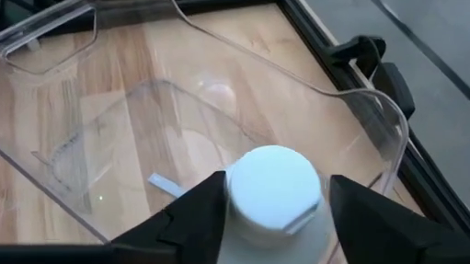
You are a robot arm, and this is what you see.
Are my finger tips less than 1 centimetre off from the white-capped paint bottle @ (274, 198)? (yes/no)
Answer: no
